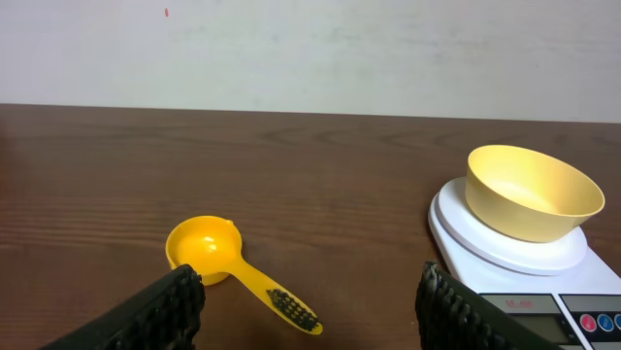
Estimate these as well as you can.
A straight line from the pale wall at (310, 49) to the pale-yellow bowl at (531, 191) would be 15.6 in long.
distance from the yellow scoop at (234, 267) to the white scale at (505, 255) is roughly 9.5 in
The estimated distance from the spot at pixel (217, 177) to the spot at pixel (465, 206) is 11.9 in.
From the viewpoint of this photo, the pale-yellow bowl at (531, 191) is 13.6 in away.
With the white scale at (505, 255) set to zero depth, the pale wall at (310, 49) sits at 10.5 in.
